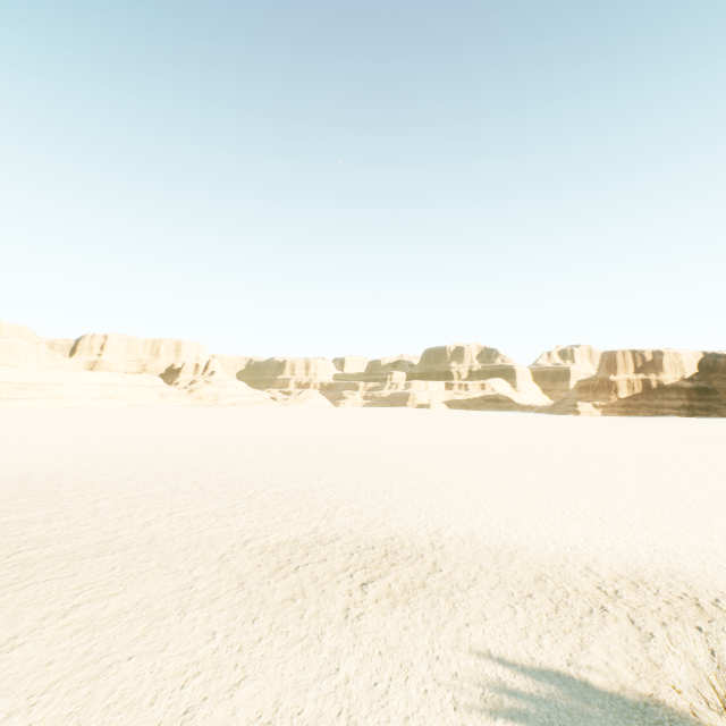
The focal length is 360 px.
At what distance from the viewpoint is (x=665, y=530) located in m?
10.9

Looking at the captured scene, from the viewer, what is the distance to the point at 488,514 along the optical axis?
12062mm

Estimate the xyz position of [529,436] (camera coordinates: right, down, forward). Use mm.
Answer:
(17096, 7527, 37344)

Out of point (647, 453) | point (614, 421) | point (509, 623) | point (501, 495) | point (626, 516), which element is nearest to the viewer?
point (509, 623)

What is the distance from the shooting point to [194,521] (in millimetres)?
10922

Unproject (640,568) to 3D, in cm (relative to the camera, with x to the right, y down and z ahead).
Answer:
(639, 475, 837)

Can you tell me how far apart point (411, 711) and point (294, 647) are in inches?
78.1

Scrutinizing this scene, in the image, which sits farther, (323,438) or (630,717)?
(323,438)

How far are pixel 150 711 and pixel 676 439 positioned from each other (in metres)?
47.3

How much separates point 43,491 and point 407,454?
18.4 meters

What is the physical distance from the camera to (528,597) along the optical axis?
709 centimetres

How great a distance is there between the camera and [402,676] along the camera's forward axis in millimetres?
5020

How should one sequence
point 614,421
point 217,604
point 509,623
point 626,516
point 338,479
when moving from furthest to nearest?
point 614,421
point 338,479
point 626,516
point 217,604
point 509,623

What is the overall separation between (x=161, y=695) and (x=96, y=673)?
114 cm

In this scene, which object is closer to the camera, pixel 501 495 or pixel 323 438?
pixel 501 495

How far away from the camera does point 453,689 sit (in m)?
4.82

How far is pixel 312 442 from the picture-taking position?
29031mm

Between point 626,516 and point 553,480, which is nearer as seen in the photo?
point 626,516

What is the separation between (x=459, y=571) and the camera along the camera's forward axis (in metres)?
8.09

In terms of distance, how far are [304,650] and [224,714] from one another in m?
1.37

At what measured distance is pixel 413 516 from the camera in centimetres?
1170

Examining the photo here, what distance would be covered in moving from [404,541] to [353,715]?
5.44m

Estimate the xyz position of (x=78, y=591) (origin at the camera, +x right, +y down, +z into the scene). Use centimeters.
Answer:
(-547, 440, 699)
